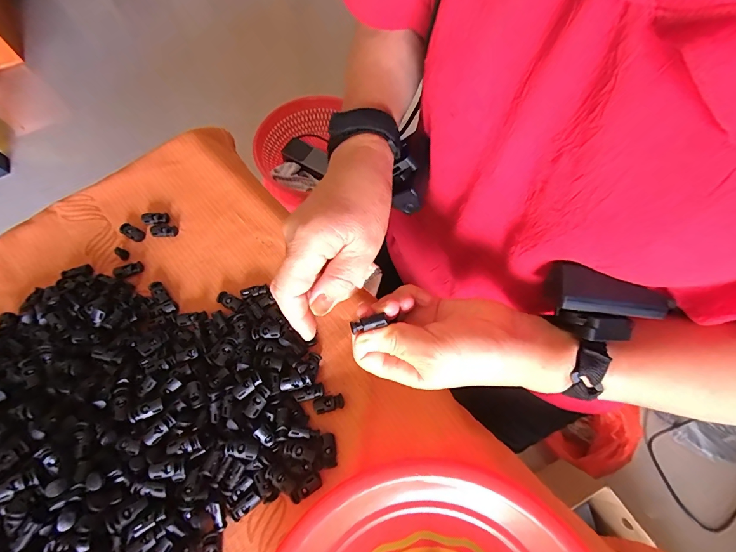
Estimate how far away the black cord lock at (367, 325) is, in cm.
26.1
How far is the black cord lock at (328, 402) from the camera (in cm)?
32.4
